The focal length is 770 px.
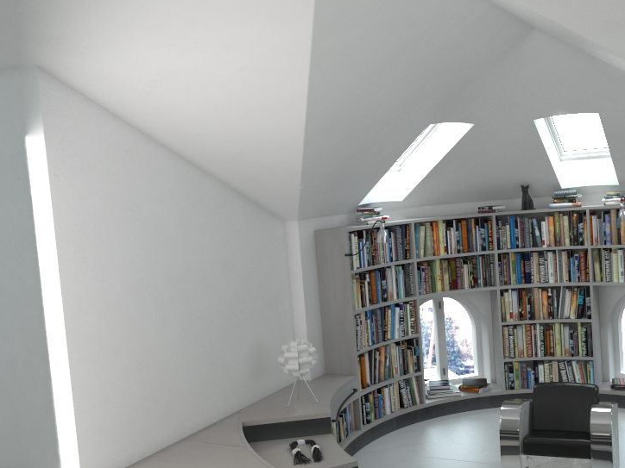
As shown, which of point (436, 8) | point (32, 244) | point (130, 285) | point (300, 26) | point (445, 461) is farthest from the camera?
point (445, 461)

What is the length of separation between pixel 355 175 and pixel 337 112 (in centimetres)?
163

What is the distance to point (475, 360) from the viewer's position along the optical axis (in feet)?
55.0

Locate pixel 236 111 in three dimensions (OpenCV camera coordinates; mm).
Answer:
(-476, -776, 4893)

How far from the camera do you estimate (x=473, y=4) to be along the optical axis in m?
4.77

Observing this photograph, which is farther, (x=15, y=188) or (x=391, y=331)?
(x=391, y=331)

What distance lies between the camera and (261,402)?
21.1 feet

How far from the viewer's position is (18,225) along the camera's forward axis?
486 cm

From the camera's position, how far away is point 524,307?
7.90m

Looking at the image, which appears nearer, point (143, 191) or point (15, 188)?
point (15, 188)

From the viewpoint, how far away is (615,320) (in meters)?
7.99

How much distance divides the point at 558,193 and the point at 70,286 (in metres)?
4.99

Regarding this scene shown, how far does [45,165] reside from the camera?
4.69 m

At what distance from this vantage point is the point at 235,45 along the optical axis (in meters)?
4.11

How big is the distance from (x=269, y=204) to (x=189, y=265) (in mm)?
1089

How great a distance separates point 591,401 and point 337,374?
7.57 feet

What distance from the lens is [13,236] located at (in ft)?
16.1

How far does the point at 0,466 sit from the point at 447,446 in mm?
3772

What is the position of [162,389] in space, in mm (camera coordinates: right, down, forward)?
(-1062, 1105, 5478)

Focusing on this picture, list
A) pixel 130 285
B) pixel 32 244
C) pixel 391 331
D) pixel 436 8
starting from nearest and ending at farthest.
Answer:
pixel 436 8 < pixel 32 244 < pixel 130 285 < pixel 391 331

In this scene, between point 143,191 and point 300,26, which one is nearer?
point 300,26

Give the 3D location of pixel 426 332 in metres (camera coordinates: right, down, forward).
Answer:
(3.93, 3.38, 26.08)

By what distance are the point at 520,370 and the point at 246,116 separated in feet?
14.9
